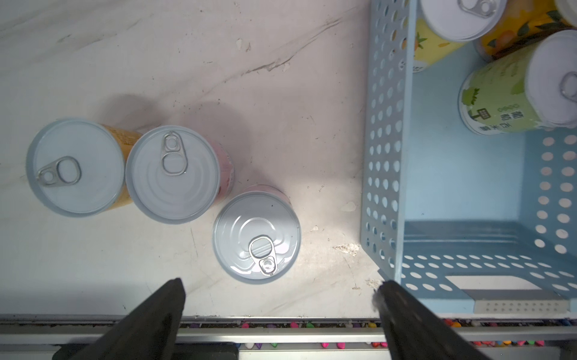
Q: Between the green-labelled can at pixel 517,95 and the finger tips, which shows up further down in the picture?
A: The finger tips are further down in the picture.
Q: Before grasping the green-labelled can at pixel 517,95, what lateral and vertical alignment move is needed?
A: 0.211 m right and 0.068 m up, roughly.
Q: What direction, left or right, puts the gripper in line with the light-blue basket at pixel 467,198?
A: I'd say right.
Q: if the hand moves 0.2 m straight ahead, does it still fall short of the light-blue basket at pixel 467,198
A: No.
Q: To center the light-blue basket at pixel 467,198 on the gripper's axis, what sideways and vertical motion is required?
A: The gripper should go 0.218 m right and 0.040 m down.
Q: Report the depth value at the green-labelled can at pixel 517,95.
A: Maybe 0.182 m.
